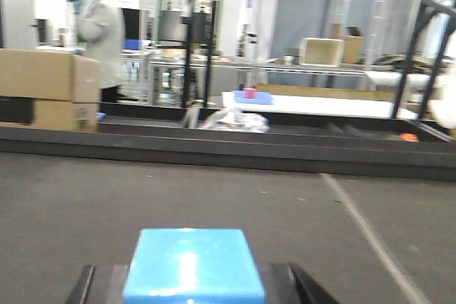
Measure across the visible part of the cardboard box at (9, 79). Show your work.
Actual size ~ 21.2 cm
Edges: (6, 125), (11, 49)
Apparent size = sqrt((11 - 6)**2 + (125 - 49)**2) = 76 px
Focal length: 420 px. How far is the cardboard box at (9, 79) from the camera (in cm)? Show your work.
Depth = focal length * actual size / apparent size = 420 * 21.2 / 76 = 117.2 cm
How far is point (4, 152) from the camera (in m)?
1.201
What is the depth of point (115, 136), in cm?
115.0
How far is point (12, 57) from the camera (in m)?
1.130
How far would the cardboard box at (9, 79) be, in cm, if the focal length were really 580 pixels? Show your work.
Depth = focal length * actual size / apparent size = 580 * 21.2 / 76 = 161.8 cm
